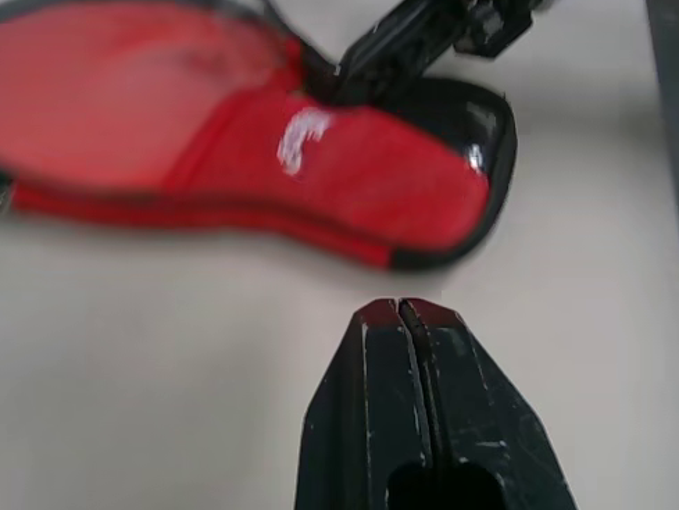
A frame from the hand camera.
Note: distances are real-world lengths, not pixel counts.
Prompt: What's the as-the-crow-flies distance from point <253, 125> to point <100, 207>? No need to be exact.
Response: 69 mm

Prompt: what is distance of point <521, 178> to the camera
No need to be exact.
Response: 254 mm

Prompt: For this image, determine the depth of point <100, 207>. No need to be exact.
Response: 210 mm

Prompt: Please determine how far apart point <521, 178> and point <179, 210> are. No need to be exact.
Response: 152 mm

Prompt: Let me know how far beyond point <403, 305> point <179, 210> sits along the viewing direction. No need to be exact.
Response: 124 mm

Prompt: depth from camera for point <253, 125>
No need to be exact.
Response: 232 mm

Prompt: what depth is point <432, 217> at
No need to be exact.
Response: 209 mm

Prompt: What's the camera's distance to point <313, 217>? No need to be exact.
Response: 210 mm

